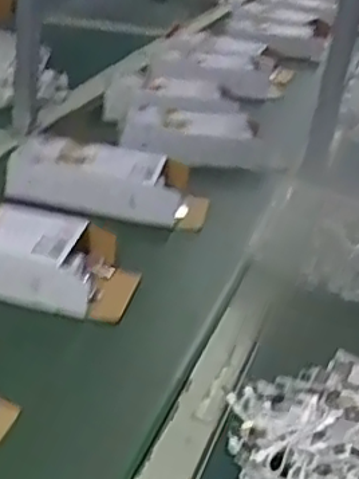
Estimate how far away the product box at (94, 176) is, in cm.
99.6
